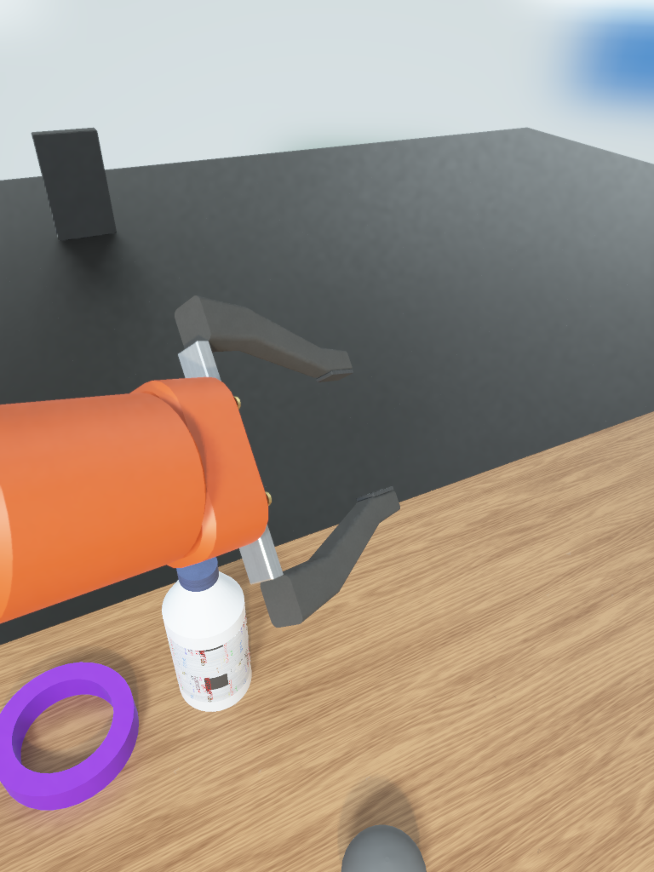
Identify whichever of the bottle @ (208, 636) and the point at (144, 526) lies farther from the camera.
the bottle @ (208, 636)

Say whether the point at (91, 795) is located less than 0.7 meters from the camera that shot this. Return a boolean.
true

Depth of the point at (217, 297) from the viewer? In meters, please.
2.635 meters

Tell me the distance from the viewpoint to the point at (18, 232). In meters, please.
3.206 meters

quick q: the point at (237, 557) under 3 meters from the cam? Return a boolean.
true

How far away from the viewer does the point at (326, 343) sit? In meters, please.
2.334 meters

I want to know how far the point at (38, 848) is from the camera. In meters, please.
0.438 meters

